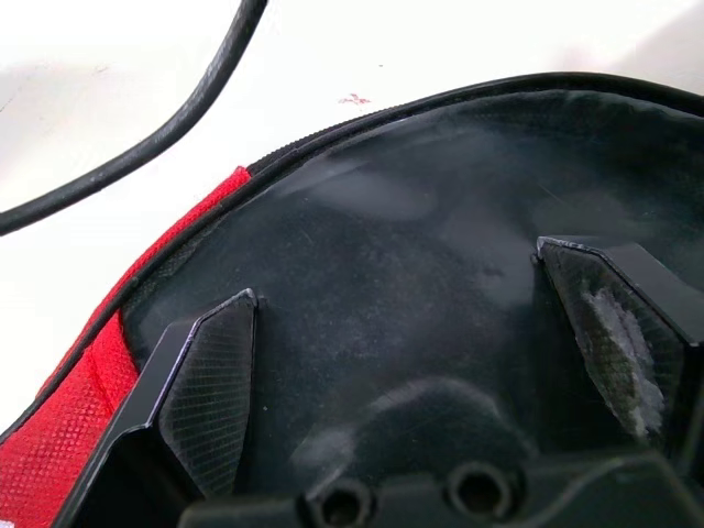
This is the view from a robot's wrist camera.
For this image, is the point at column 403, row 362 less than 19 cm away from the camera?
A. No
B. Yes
B. Yes

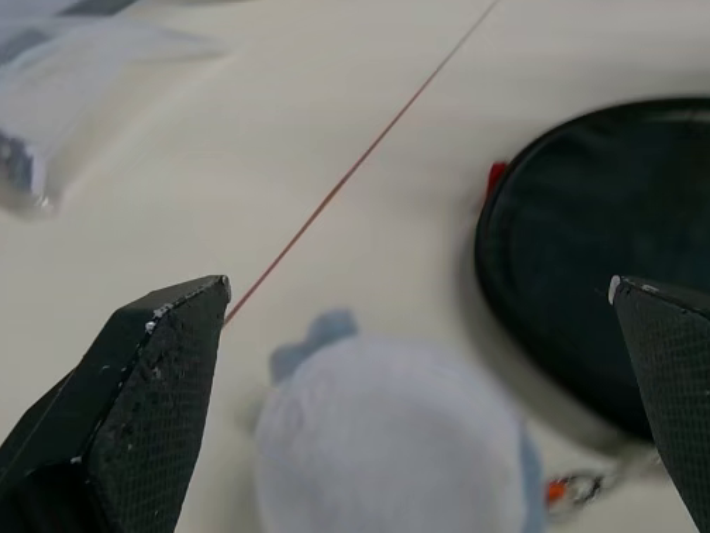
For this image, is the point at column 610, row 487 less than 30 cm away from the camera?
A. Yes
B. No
A. Yes

